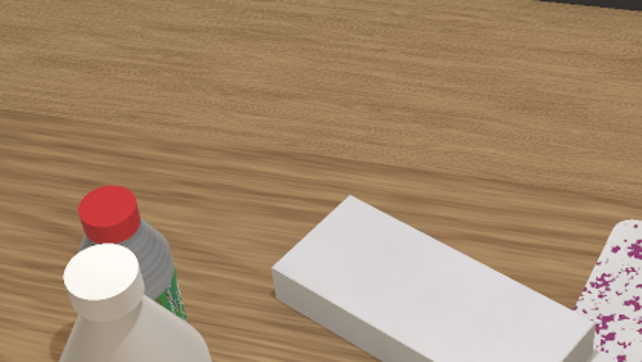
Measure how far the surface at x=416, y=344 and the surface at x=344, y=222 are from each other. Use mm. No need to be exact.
Around 103 millimetres

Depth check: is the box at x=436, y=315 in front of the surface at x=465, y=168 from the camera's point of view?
Yes

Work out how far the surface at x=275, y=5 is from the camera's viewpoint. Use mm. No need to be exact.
Around 2464 millimetres

